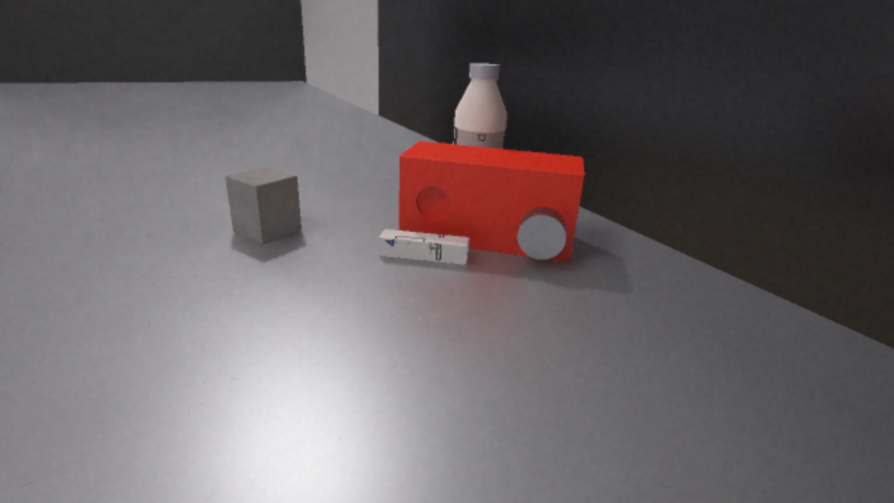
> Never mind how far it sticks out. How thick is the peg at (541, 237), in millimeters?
roughly 41 mm
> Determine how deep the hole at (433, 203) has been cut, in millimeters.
roughly 5 mm
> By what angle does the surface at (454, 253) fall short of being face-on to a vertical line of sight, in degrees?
roughly 90 degrees
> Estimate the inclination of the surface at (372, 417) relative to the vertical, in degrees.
roughly 90 degrees
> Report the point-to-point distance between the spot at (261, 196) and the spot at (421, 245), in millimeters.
roughly 148 mm
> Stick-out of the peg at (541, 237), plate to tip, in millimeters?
roughly 22 mm
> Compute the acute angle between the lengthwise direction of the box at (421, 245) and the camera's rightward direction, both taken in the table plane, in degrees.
roughly 8 degrees
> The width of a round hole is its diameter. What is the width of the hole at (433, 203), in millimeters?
roughly 33 mm
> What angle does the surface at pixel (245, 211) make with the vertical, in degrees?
roughly 0 degrees
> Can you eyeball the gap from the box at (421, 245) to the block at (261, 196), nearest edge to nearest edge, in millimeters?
roughly 92 mm
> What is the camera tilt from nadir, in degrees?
roughly 65 degrees
